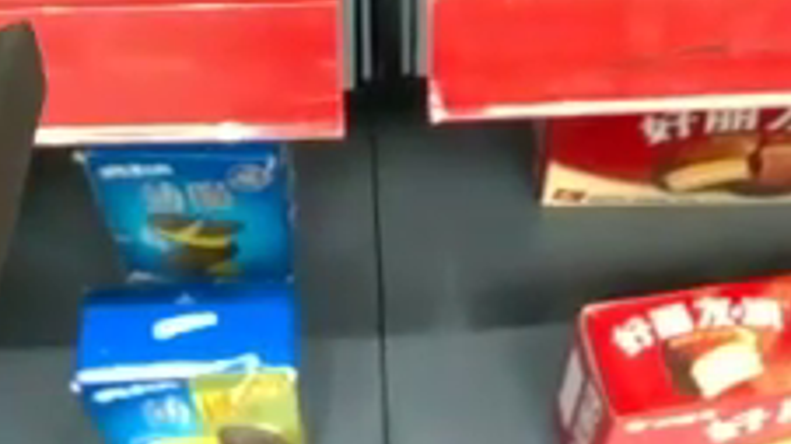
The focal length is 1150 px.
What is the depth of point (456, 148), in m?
0.69
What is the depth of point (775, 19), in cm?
26.4
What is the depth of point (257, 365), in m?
0.49
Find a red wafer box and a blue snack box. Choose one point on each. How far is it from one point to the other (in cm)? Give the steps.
Red wafer box: pixel (743, 379), depth ~ 50.0 cm
Blue snack box: pixel (183, 379), depth ~ 49.1 cm
Difference across the image ~ 24.4 cm
Depth difference = 50.0 - 49.1 = 0.9 cm
Distance = sqrt(difference across the image**2 + depth difference**2) = sqrt(24.4**2 + 0.9**2) = 24.4 cm
